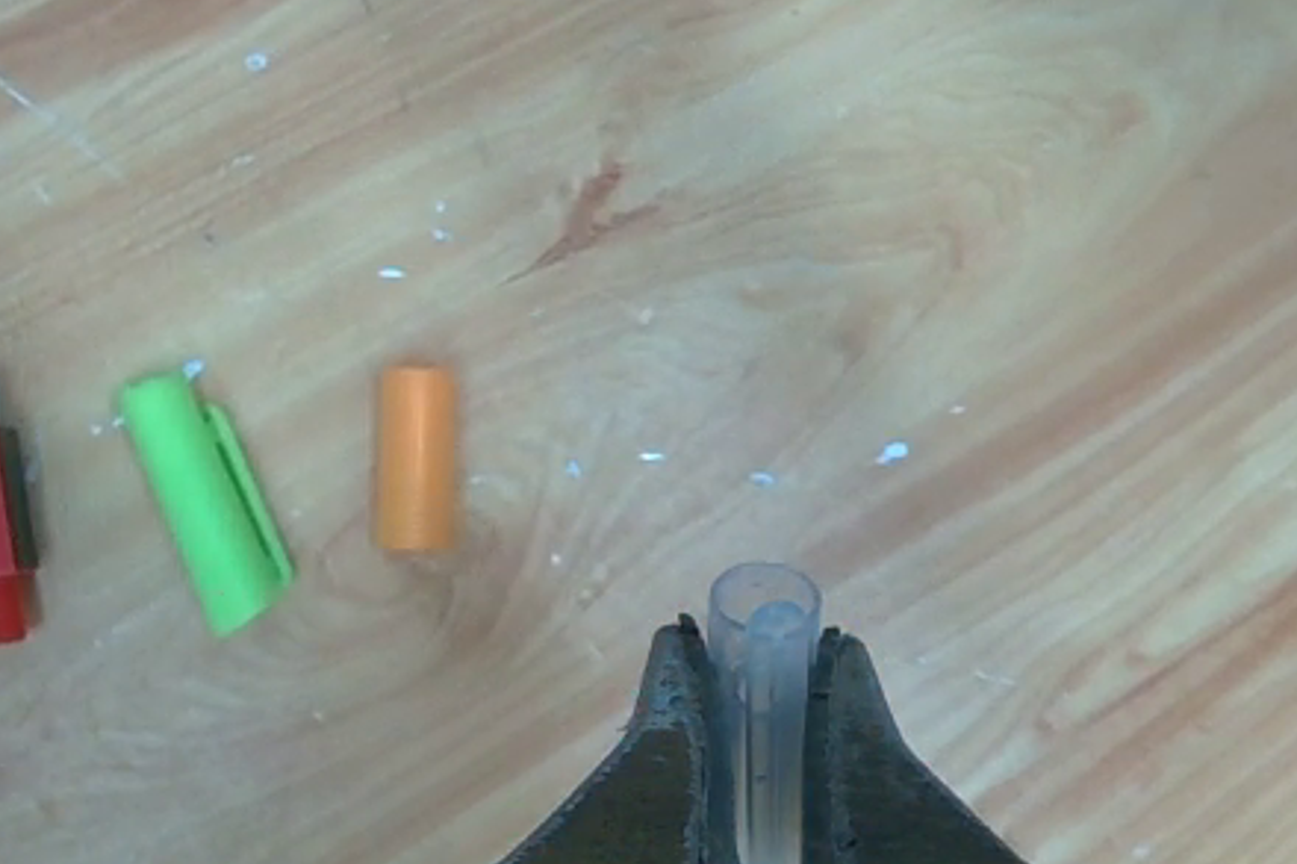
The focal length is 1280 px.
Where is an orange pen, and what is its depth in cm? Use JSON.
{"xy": [414, 390], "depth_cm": 21.0}
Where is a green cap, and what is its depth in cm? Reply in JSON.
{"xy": [181, 434], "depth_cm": 19.9}
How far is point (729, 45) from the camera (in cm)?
23.4
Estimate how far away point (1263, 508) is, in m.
0.269
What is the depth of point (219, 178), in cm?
20.9
